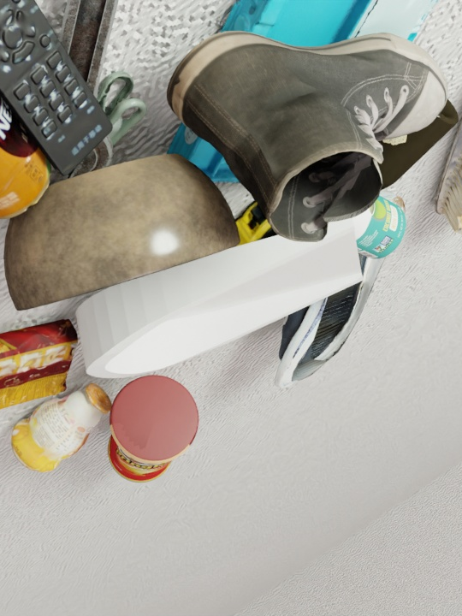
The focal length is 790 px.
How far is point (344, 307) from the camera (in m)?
0.834
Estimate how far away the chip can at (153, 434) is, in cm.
85.6
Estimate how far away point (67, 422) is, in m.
0.787
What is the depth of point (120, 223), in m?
0.507
